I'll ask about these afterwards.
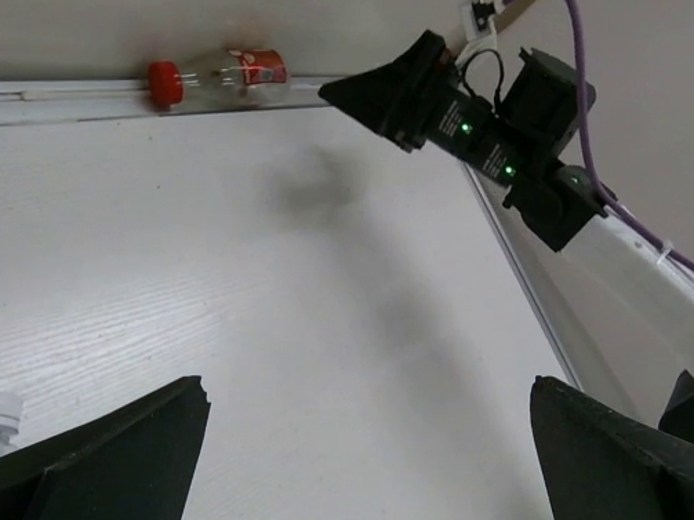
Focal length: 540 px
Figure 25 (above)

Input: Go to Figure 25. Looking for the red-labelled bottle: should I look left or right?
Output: Left
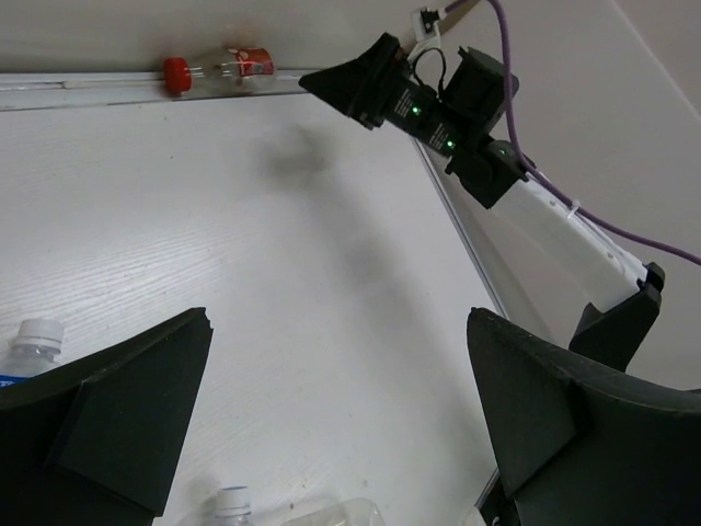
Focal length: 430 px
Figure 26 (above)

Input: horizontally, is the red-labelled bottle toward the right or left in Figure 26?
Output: Left
